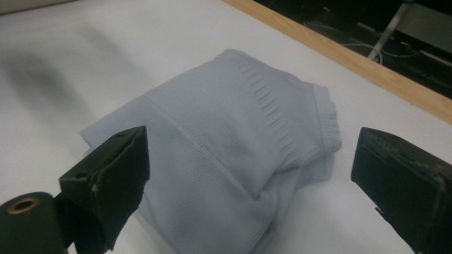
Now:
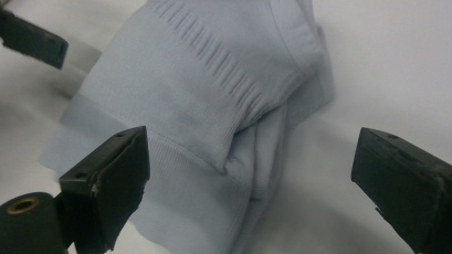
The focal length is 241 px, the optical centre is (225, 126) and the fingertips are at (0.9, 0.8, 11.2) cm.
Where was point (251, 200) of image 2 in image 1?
[267, 229]
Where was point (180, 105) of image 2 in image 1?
[241, 137]
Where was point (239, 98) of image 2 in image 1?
[281, 149]
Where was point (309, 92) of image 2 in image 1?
[317, 167]
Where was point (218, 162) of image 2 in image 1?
[256, 188]
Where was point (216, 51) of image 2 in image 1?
[274, 111]
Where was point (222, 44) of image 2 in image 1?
[279, 109]
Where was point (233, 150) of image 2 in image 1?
[268, 184]
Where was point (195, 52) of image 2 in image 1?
[260, 106]
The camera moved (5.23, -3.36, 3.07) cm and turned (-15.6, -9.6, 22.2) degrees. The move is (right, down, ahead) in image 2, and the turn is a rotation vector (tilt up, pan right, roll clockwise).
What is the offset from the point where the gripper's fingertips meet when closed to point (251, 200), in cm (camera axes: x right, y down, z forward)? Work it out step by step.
Match in image 1: (267, 229)
Lens distortion: small
Without the rotation = (267, 229) rotated by (15.6, 9.6, -22.2) degrees = (329, 132)
Disparity in x = 329 - 251 = 78 px
Pixels from centre = 329 - 225 = 104 px
Depth = (focal length * move right - pixels from centre * move ahead) / disparity = (241 * 5.23 - 104 * 3.07) / 78 = (1260.43 - 319.28) / 78 = 941.15 / 78 = 12.1 cm
Right of the camera = (x - centre x) * depth / focal length = (251 - 225) * 12.1 / 241 = 1.3 cm
Down from the camera = (y - centre y) * depth / focal length = (200 - 126) * 12.1 / 241 = 3.7 cm
Offset = (right, down, depth) - fingertips = (1.3, 3.7, 12.1) - (0.9, 0.8, 11.2) = (0.4, 2.9, 0.9) cm
Between the fingers? no
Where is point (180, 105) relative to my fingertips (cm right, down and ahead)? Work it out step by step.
Match in image 1: (241, 137)
Lens distortion: small
Without the rotation = (241, 137) rotated by (15.6, 9.6, -22.2) degrees = (273, 56)
Disparity in x = 273 - 180 = 93 px
Pixels from centre = 273 - 225 = 48 px
Depth = (focal length * move right - pixels from centre * move ahead) / disparity = (241 * 5.23 - 48 * 3.07) / 93 = (1260.43 - 147.36) / 93 = 1113.07 / 93 = 12.0 cm
Right of the camera = (x - centre x) * depth / focal length = (180 - 225) * 12.0 / 241 = -2.2 cm
Down from the camera = (y - centre y) * depth / focal length = (105 - 126) * 12.0 / 241 = -1.0 cm
Offset = (right, down, depth) - fingertips = (-2.2, -1.0, 12.0) - (0.9, 0.8, 11.2) = (-3.1, -1.8, 0.8) cm
Between the fingers? maybe
